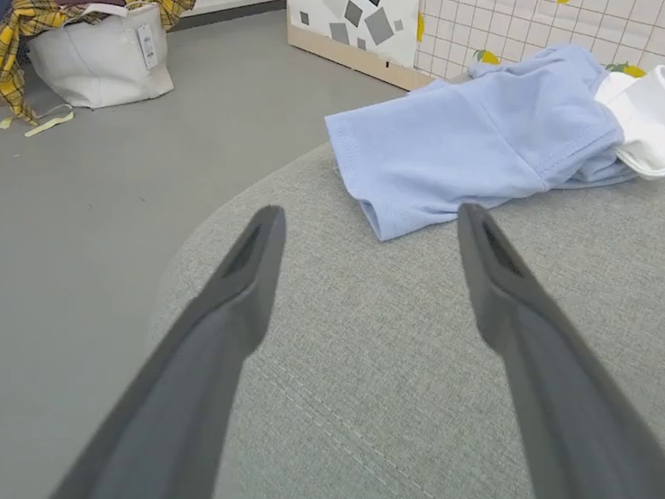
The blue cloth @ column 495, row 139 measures 9.2 cm across.
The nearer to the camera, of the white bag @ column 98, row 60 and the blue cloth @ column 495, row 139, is the blue cloth.
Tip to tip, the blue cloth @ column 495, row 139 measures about 18.9 cm.
